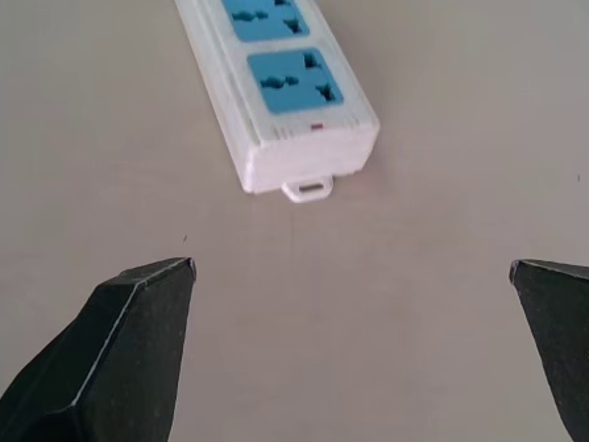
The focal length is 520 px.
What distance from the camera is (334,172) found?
22.9cm

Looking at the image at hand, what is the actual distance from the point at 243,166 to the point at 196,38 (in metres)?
0.07

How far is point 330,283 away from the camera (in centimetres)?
21.7

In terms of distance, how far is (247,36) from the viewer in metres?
0.23

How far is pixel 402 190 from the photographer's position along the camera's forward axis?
25.3cm

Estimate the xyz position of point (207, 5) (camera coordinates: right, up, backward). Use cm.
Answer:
(-3.9, 9.6, -23.5)

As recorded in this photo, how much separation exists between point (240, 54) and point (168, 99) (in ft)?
0.16

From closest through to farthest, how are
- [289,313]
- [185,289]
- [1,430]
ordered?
[1,430] → [185,289] → [289,313]

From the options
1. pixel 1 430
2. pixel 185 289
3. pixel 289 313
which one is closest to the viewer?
pixel 1 430

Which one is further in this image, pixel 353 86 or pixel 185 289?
pixel 353 86

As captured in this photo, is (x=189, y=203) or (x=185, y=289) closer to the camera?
(x=185, y=289)

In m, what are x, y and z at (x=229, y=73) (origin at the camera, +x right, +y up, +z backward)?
(-0.027, 0.061, -0.218)

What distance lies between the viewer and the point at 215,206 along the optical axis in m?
0.23

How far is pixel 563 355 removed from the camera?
0.08 m

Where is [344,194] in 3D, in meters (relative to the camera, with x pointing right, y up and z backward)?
(0.024, 0.012, -0.244)

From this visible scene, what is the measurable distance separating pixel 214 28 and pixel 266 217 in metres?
0.09

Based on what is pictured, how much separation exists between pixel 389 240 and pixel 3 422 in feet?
0.63

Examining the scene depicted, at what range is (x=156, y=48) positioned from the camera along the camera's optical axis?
26.5 cm

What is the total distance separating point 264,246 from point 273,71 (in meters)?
0.07

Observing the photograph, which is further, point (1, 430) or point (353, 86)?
point (353, 86)

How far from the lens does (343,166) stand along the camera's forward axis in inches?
9.01

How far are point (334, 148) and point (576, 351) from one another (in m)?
0.15

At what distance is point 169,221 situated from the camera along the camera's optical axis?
217mm
